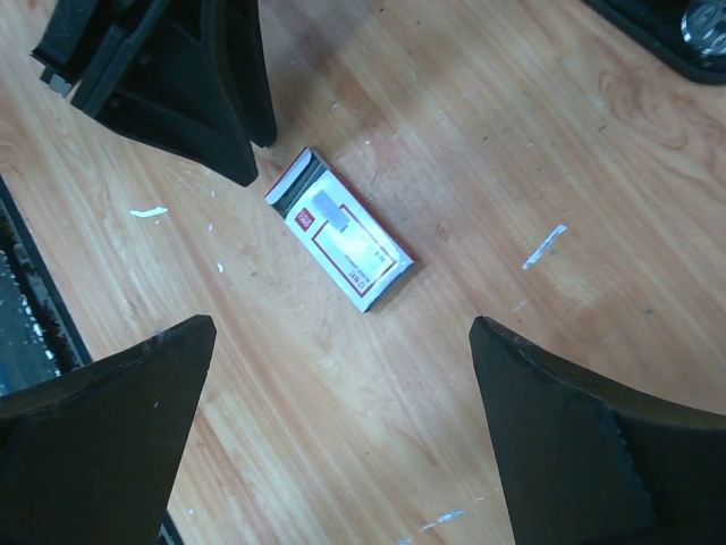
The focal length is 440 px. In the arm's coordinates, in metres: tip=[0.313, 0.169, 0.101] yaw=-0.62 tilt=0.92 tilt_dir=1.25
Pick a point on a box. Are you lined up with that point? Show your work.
Box: pixel (338, 232)
Where the gripper would land if lowered vertically: (407, 307)
Offset right in the image ≈ -0.034 m
Offset up in the image ≈ 0.039 m
Image right, in the arm's axes = (cos(yaw), sin(yaw)) = (cos(-0.62), sin(-0.62)) = (0.814, -0.581)
Image up, in the arm's axes = (-sin(yaw), cos(yaw)) = (0.581, 0.814)
Move = offset right × image right + offset up × image up = -0.034 × (0.814, -0.581) + 0.039 × (0.581, 0.814) = (-0.005, 0.051) m
New position = tip + move = (0.313, 0.169) + (-0.005, 0.051) = (0.308, 0.220) m
Length of the move = √((-0.005)² + 0.051²) = 0.051 m
Lined up (within 0.02 m)? 0.051 ≥ 0.02, so no
